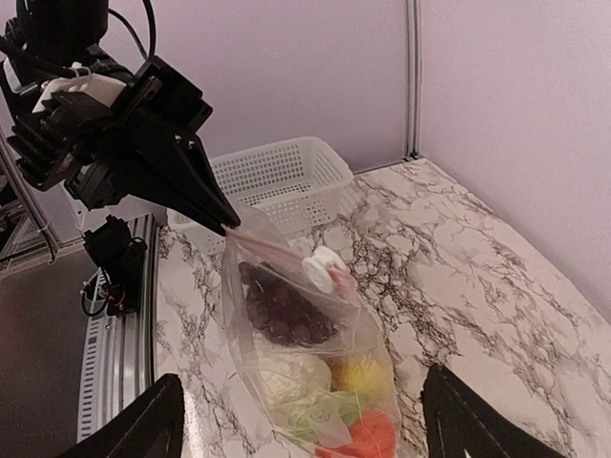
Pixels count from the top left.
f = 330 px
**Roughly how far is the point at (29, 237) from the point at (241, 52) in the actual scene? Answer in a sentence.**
The distance separating the point at (29, 237) and the point at (241, 52) is roughly 843 millimetres.

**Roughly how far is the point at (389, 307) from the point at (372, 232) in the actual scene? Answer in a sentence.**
The distance separating the point at (389, 307) and the point at (372, 232) is roughly 181 millimetres.

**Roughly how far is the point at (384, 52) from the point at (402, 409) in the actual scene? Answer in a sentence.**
The distance separating the point at (384, 52) and the point at (402, 409) is roughly 763 millimetres.

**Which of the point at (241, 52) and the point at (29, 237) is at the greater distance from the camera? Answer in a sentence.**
Out of the point at (241, 52) and the point at (29, 237), the one further from the camera is the point at (29, 237).

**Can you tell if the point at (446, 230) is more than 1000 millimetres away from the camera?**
no

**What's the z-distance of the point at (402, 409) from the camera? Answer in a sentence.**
The estimated depth of the point at (402, 409) from the camera is 355 millimetres.

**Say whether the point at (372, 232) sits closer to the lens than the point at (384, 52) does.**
yes

